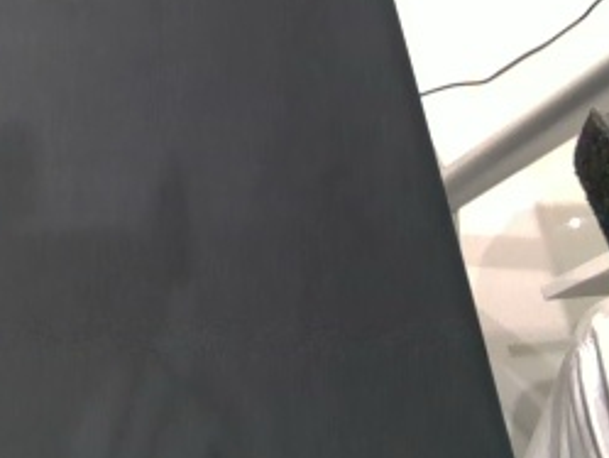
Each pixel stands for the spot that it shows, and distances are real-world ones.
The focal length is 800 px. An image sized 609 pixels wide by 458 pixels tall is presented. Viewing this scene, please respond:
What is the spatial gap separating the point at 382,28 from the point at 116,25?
0.166 meters

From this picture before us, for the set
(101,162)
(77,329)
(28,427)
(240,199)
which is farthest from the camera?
(240,199)

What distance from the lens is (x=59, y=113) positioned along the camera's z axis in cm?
37.5

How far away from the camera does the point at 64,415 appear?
33.3 centimetres

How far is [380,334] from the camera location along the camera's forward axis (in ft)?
1.358

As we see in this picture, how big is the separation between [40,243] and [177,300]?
0.069 meters

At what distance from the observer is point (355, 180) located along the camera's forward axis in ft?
1.435

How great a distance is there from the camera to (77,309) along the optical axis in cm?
34.9

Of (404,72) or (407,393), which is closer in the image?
(407,393)

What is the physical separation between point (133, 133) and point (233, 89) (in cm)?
6.5

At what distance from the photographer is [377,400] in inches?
15.79

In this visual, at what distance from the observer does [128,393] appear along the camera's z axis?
0.349 meters

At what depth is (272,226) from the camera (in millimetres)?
407

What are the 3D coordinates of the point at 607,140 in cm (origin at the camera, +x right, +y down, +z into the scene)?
(4.3, -1.3, 12.0)

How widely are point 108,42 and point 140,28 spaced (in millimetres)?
21

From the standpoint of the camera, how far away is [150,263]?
37.2 centimetres

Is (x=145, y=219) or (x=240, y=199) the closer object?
(x=145, y=219)

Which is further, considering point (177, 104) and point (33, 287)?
point (177, 104)

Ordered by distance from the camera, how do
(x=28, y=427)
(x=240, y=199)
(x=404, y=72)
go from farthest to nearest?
(x=404, y=72) > (x=240, y=199) > (x=28, y=427)

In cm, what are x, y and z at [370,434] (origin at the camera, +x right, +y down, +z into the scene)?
(2.9, 9.7, 39.4)

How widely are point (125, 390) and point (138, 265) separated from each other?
0.058m

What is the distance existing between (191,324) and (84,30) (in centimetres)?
16.1

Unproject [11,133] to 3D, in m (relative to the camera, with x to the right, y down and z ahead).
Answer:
(-0.140, -0.045, 0.360)
